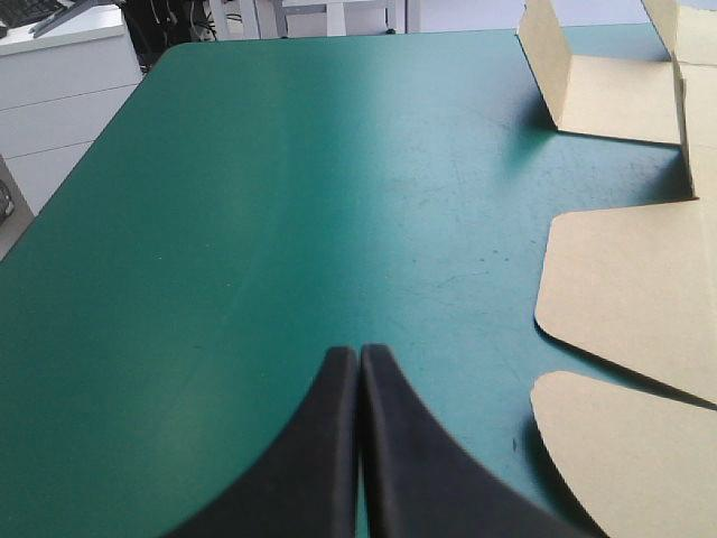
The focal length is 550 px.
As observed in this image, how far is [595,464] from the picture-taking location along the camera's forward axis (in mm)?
272

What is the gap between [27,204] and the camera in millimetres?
1559

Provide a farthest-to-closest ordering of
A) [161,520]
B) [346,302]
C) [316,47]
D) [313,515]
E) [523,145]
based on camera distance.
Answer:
[316,47] → [523,145] → [346,302] → [161,520] → [313,515]

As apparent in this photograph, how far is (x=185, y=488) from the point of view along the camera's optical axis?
27.5cm

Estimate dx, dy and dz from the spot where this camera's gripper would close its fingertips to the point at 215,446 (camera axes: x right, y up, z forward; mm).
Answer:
(-74, -76, 171)

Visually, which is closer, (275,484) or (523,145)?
(275,484)

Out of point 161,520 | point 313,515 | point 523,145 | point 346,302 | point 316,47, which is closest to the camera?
point 313,515

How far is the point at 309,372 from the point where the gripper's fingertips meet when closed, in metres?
0.21

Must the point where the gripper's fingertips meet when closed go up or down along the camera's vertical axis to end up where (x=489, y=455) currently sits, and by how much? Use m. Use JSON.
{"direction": "down", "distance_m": 0.076}

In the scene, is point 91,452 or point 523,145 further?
point 523,145

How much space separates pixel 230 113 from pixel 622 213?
0.39 m

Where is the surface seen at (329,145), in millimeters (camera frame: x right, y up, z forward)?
(-23, 91, 522)

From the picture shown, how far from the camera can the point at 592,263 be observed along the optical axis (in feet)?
1.24

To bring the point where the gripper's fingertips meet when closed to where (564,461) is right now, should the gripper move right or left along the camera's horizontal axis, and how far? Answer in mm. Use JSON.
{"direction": "right", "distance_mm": 101}

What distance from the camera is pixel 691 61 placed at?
1.990ft

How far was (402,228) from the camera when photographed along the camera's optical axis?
0.42 m

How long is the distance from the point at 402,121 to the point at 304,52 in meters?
0.22

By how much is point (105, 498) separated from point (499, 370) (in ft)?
0.70

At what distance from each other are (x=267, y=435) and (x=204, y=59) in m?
0.54

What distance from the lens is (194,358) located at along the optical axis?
0.34 metres

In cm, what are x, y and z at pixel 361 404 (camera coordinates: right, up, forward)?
(0.1, -2.8, 9.6)

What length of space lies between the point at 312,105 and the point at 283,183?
0.477 feet

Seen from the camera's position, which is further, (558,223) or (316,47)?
(316,47)

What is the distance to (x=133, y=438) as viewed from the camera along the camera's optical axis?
0.30 metres

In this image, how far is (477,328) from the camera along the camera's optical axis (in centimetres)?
34.1

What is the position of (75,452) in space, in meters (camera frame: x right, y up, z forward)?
(-0.146, -0.111, 0.293)

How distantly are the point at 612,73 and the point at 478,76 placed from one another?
140 millimetres
